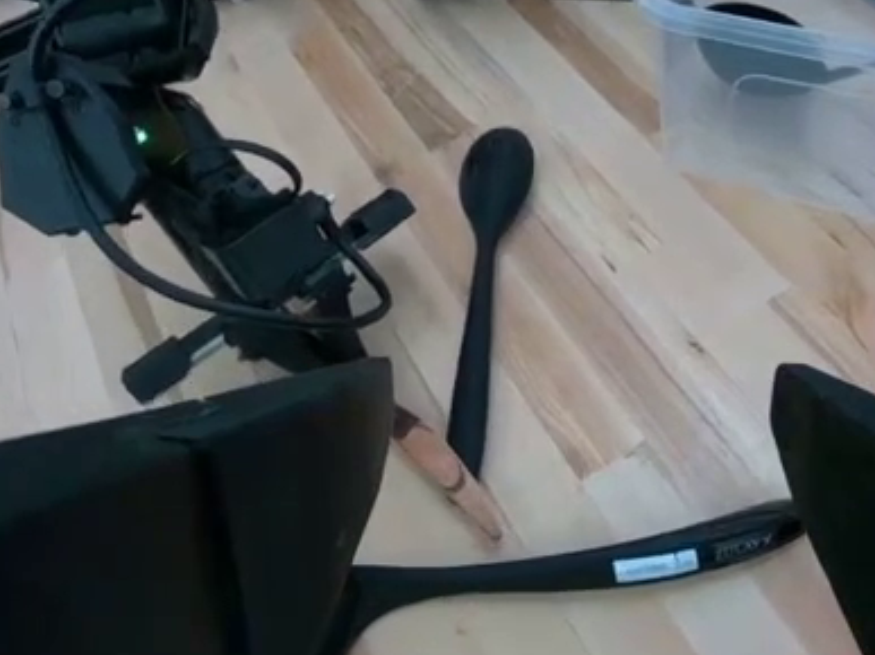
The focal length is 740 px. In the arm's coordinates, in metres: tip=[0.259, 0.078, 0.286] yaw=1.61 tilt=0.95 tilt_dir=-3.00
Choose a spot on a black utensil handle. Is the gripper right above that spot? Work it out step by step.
Black utensil handle: pixel (473, 369)
Where the gripper would land: (624, 640)
Error right in the image ≈ -0.078 m
Error up in the image ≈ 0.147 m
Image right, in the arm's axes = (cos(yaw), sin(yaw)) = (cos(1.61), sin(1.61)) = (-0.039, 0.999)
Image up, in the arm's axes = (-sin(yaw), cos(yaw)) = (-0.999, -0.039)
Move = error right × image right + error up × image up = -0.078 × (-0.039, 0.999) + 0.147 × (-0.999, -0.039) = (-0.144, -0.084) m
Target = tip + move = (0.259, 0.078) + (-0.144, -0.084) = (0.115, -0.006) m
Length of the move = √((-0.144)² + (-0.084)²) = 0.167 m
Lined up (within 0.02 m)? 0.167 ≥ 0.02, so no
